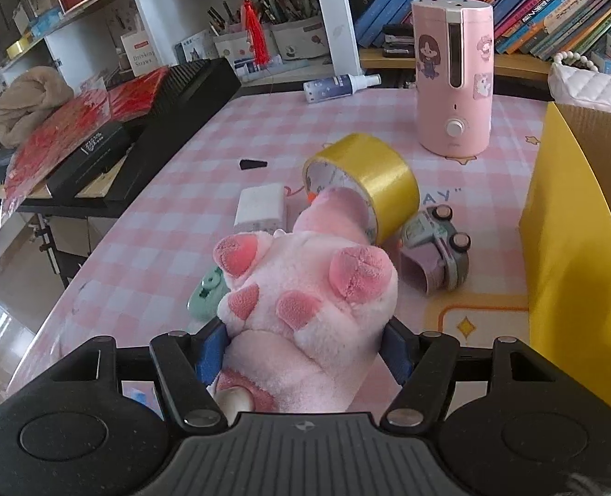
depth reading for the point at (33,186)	510 mm
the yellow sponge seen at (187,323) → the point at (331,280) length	not in this picture
